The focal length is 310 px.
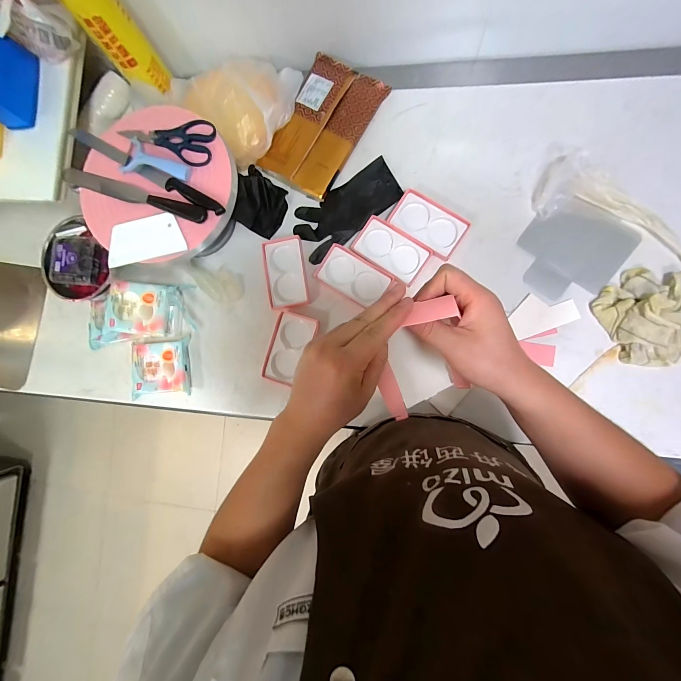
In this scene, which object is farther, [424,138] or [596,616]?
[424,138]

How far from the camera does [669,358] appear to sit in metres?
0.554

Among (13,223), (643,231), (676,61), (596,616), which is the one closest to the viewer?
(596,616)

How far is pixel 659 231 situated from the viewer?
1.874 ft

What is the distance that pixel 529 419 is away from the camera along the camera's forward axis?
0.981 feet

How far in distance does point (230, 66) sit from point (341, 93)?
0.225m

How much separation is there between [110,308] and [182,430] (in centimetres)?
113.2

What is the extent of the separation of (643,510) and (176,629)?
0.399 meters

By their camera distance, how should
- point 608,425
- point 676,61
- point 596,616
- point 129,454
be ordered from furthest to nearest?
point 129,454 > point 676,61 > point 608,425 > point 596,616

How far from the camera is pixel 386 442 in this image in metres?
0.422

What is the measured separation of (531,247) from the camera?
24.12 inches

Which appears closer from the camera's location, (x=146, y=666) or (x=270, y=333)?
(x=146, y=666)

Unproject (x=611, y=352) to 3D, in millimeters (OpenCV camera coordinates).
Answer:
(501, 23, 580)

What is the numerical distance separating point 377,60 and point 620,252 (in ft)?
2.183

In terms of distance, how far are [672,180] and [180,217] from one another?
950 millimetres

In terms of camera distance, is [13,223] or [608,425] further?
[13,223]

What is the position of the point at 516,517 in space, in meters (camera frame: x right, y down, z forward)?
(0.138, 0.139, 0.246)

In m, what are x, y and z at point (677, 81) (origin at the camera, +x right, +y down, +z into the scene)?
(0.620, -0.476, 0.576)

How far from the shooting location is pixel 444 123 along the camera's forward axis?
635 mm

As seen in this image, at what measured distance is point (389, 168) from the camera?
0.655 metres

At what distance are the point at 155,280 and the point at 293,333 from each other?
1.103ft

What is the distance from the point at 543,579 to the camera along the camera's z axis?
0.198 meters

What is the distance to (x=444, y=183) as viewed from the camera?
2.092 feet
